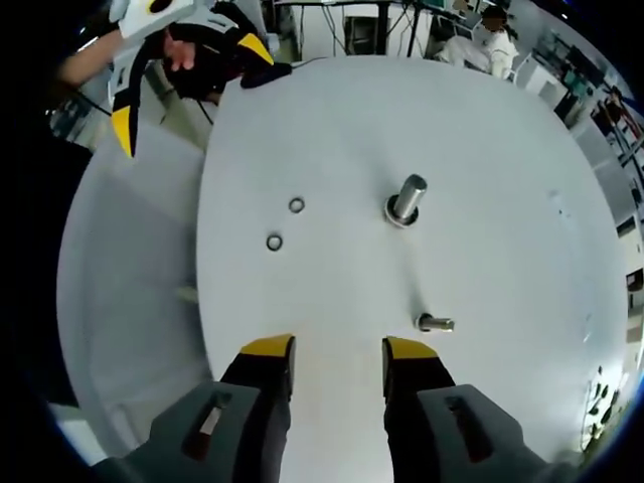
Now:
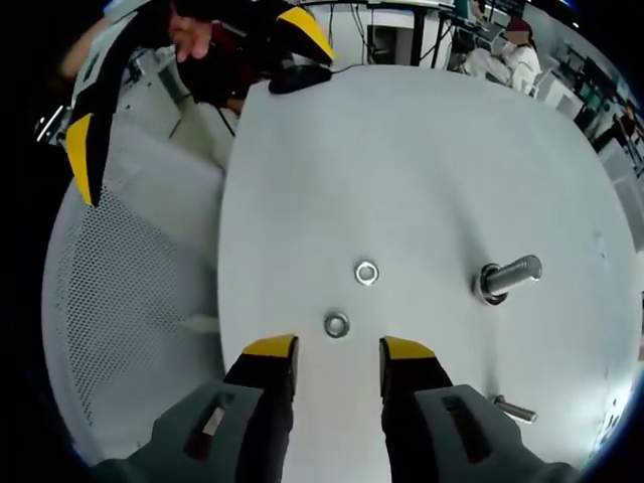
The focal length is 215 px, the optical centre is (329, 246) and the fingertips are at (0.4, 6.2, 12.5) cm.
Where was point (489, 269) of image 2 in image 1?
[395, 198]
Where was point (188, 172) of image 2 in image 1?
[177, 152]
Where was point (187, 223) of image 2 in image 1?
[173, 197]
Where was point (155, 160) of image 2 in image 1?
[154, 143]
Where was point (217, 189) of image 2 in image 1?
[199, 165]
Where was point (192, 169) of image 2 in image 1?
[179, 149]
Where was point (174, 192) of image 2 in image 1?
[167, 167]
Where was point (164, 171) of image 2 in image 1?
[160, 151]
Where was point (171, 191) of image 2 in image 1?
[164, 166]
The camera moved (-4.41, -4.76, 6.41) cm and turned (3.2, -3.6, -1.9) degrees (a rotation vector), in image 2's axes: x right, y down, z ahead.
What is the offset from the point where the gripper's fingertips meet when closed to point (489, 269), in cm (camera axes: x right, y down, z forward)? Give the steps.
Match in image 1: (395, 198)
Lens distortion: too large to triangulate
Depth ≈ 13.6 cm
Right of the camera ≈ 12.8 cm
Down from the camera ≈ 1.8 cm
Offset = (right, down, depth) − fingertips = (12.8, 1.8, 13.6) − (0.4, 6.2, 12.5) = (12.4, -4.4, 1.1) cm
Between the fingers? no
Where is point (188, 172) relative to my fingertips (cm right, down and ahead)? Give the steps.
Match in image 1: (177, 152)
Lens distortion: too large to triangulate
Depth ≈ 18.4 cm
Right of the camera ≈ -15.1 cm
Down from the camera ≈ -7.9 cm
Offset = (right, down, depth) − fingertips = (-15.1, -7.9, 18.4) − (0.4, 6.2, 12.5) = (-15.5, -14.1, 5.9) cm
Between the fingers? no
